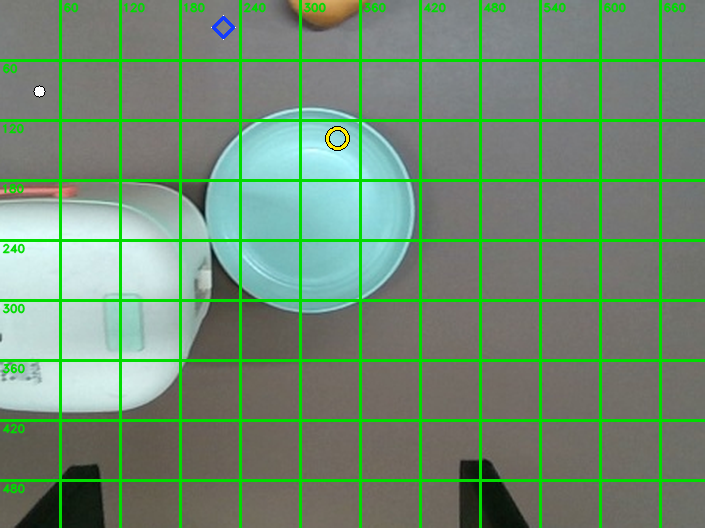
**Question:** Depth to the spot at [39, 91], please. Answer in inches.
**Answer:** 21.8 in

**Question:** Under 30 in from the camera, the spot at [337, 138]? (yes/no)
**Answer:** yes

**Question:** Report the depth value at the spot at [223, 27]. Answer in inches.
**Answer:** 21.6 in

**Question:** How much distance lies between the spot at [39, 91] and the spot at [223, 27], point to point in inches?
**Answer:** 7.3 in

